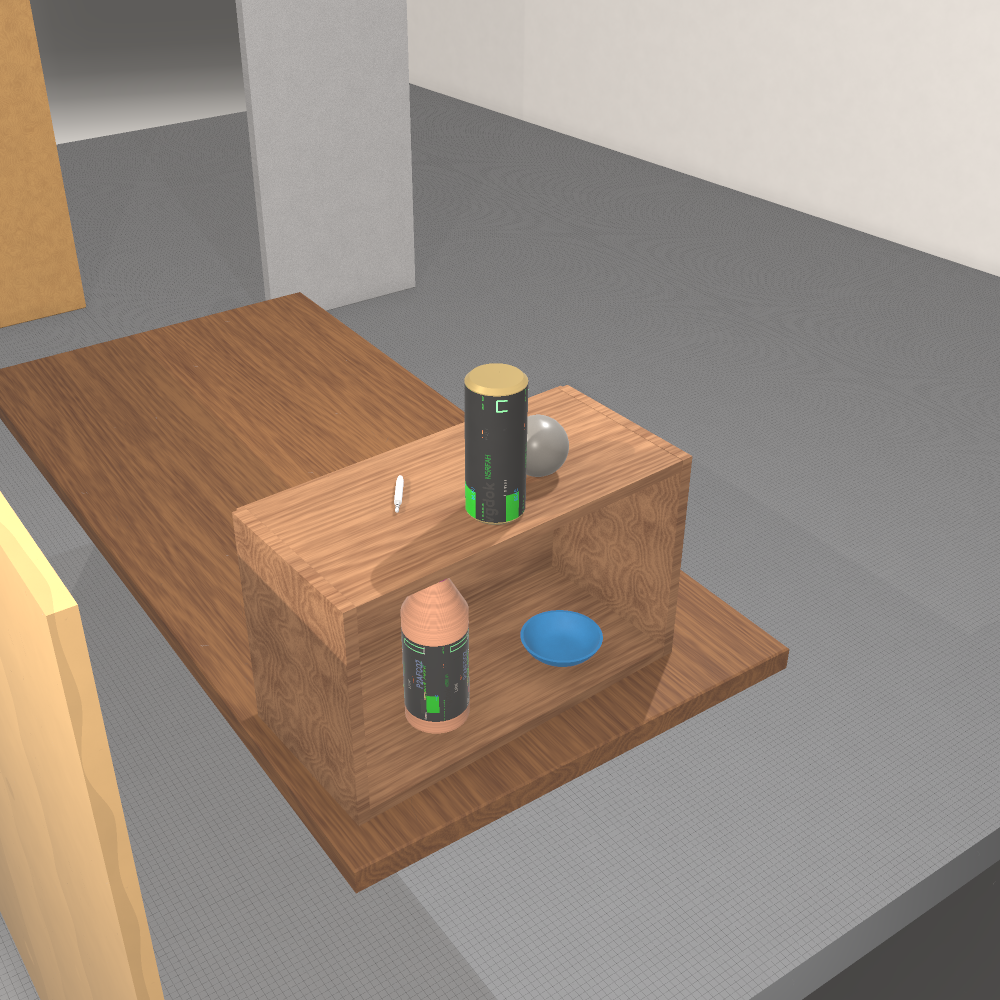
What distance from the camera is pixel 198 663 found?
1.317m

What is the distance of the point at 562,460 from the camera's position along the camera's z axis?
1.154 metres

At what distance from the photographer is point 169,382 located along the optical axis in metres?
1.831

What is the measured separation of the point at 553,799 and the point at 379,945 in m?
0.419

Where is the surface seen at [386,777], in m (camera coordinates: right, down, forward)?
(-0.104, 0.254, 1.167)

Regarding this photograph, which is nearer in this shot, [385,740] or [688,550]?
[385,740]

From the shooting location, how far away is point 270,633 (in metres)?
1.147

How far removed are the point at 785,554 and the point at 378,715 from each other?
181.8 centimetres

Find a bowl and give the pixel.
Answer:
(561, 637)

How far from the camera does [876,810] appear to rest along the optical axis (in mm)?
2238

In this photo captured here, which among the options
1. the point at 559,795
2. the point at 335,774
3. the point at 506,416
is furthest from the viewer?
the point at 559,795

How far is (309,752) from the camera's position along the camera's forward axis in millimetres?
1171

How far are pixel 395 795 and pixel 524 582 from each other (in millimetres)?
343

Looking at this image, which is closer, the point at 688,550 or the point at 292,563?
the point at 292,563

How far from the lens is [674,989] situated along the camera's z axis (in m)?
1.931

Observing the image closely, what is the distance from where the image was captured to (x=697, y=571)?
2.826 metres

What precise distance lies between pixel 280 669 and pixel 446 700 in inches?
6.20

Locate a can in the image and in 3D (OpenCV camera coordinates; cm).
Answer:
[495,443], at (-0.4, -4.7, 105.8)

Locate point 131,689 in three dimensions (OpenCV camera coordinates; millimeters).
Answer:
(-719, 370, 2486)
